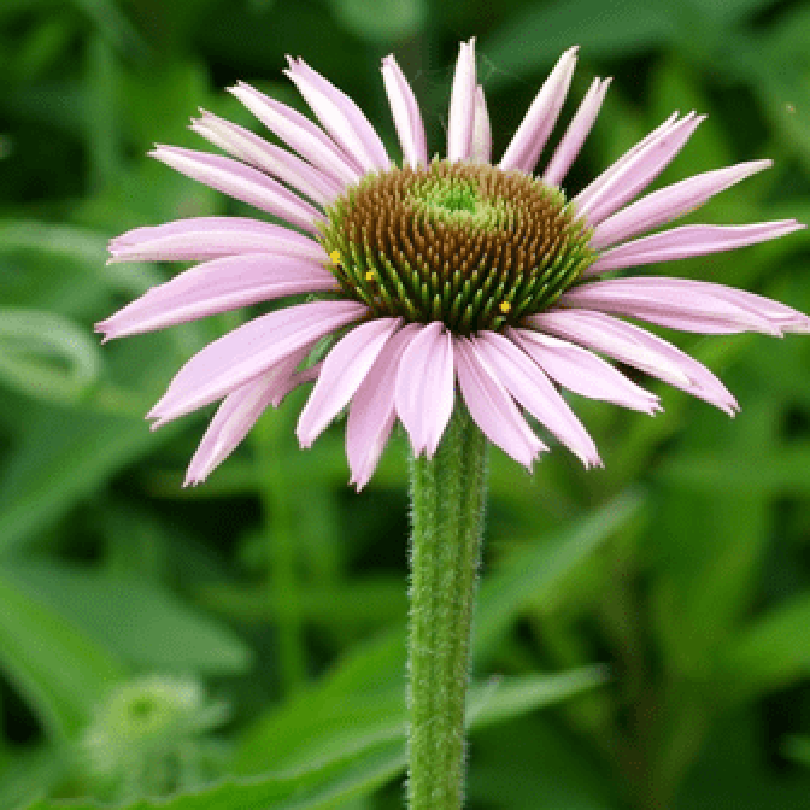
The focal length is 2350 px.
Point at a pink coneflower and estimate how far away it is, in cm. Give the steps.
Position in the image: (437, 273)
Endpoints: (114, 259), (799, 225)
Size in the image = √((799 − 114)² + (259 − 225)²) = 686 px
Actual size ≈ 8.5 cm
Distance from the camera = focal length × actual size ÷ size in the image = 2350 × 8.5 ÷ 686 = 29.1 cm
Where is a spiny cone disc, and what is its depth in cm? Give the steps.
Position in the image: (456, 244)
Endpoints: (324, 237), (594, 254)
Size in the image = √((594 − 324)² + (254 − 237)²) = 271 px
Actual size ≈ 3.4 cm
Distance from the camera = focal length × actual size ÷ size in the image = 2350 × 3.4 ÷ 271 = 29.5 cm
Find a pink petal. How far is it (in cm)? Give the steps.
Position in the image: (218, 290)
Endpoints: (95, 326), (326, 268)
Size in the image = √((326 − 95)² + (326 − 268)²) = 238 px
Actual size ≈ 2.8 cm
Distance from the camera = focal length × actual size ÷ size in the image = 2350 × 2.8 ÷ 238 = 27.6 cm
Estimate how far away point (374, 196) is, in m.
0.301
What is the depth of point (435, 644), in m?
0.285
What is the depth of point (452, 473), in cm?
28.6
